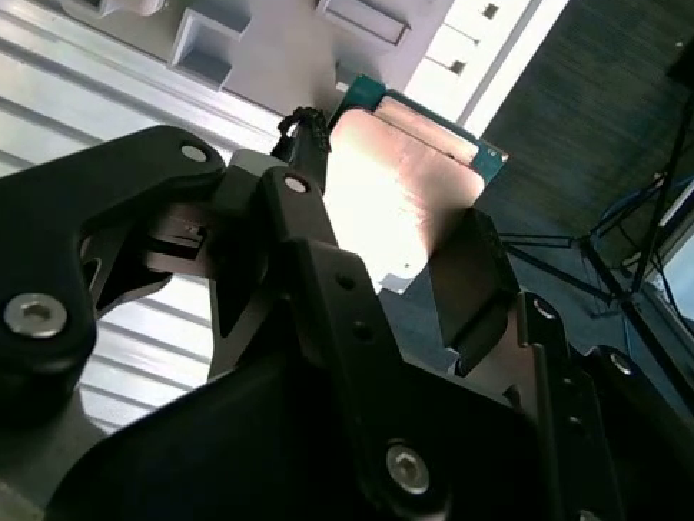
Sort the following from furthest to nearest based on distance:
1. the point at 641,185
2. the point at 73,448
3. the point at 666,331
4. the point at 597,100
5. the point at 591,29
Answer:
the point at 641,185, the point at 597,100, the point at 591,29, the point at 666,331, the point at 73,448

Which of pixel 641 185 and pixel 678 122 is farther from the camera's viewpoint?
pixel 641 185

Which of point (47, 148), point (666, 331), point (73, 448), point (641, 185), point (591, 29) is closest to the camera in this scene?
point (73, 448)

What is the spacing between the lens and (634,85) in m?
1.215

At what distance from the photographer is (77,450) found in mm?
67

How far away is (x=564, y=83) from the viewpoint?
47.64 inches

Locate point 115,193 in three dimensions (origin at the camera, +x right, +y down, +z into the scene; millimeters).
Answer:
(-36, -10, 89)

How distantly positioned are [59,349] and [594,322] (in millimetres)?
1681

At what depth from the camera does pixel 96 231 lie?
0.085 m

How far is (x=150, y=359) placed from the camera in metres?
0.506

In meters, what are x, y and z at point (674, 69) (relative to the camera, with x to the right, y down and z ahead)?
(0.709, -0.413, 1.187)

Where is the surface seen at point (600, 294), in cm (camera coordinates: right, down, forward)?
(49.9, 6.6, 111.5)

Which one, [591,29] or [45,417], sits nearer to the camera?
[45,417]

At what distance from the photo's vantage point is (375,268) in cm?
16.6

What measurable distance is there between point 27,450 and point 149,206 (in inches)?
1.70

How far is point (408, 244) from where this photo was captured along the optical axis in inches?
6.31

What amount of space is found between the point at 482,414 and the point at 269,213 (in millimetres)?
50

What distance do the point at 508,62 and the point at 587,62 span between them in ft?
3.159

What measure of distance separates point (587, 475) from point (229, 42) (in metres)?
0.336

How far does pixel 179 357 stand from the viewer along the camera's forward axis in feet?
1.662

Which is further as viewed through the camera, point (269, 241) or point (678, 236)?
point (678, 236)

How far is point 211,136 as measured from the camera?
0.394m

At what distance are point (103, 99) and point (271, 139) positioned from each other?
115 millimetres
